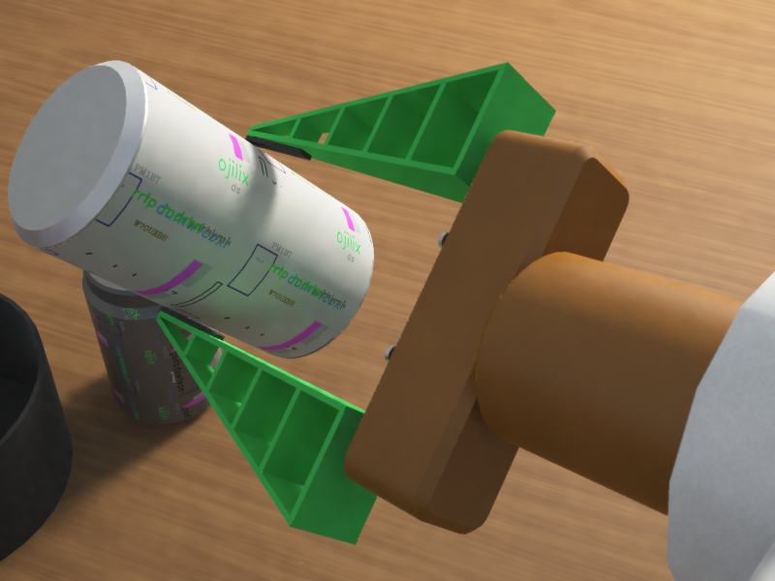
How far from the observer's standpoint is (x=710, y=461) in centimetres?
18.4

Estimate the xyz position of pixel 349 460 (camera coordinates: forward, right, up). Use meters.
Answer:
(0.265, -0.010, -0.044)

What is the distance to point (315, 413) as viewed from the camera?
0.296 metres

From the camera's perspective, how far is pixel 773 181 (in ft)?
2.900

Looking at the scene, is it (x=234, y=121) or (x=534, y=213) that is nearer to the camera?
(x=534, y=213)

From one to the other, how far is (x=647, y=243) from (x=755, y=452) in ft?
2.194

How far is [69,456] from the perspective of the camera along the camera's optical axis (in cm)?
66.6

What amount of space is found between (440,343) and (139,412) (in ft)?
1.527

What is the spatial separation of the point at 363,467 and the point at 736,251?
636 mm

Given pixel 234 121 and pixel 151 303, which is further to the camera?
pixel 234 121

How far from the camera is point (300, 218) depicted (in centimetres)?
35.8

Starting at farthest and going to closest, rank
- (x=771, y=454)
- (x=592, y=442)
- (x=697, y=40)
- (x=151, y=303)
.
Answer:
(x=697, y=40) > (x=151, y=303) > (x=592, y=442) > (x=771, y=454)

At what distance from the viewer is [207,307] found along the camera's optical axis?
0.352 m

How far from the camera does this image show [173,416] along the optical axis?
685mm

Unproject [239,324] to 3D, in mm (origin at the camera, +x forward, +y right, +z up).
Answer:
(365, -53, -12)

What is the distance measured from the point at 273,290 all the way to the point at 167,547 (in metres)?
0.333

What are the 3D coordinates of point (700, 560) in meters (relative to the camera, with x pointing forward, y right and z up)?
(0.190, 0.058, -0.050)

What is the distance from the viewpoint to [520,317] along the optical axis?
0.236m

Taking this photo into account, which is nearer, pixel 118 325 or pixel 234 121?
pixel 118 325

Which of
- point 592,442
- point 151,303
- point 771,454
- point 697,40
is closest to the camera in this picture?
point 771,454

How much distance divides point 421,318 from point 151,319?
37.8 cm

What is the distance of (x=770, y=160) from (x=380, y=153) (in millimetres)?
684

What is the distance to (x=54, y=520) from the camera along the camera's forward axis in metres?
0.643
